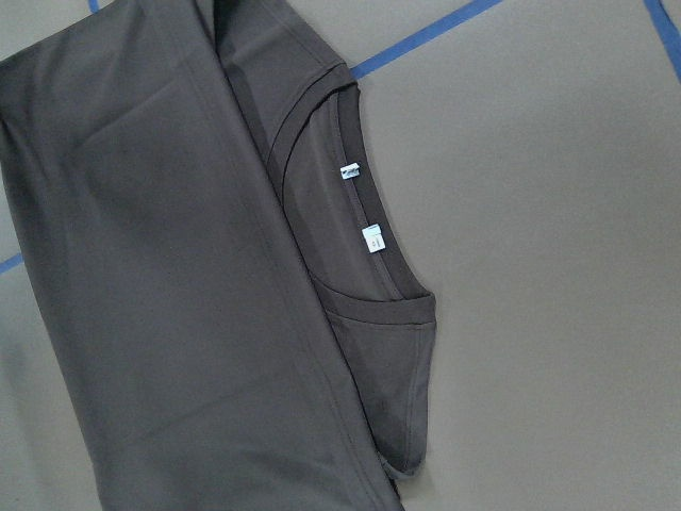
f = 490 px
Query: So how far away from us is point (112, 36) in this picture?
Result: approx. 17.7 in
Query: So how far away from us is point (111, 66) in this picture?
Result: approx. 17.8 in
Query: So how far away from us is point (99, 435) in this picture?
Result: approx. 18.4 in
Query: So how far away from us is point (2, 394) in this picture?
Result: approx. 20.3 in
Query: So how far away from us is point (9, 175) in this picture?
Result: approx. 19.8 in
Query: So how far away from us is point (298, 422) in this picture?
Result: approx. 15.2 in
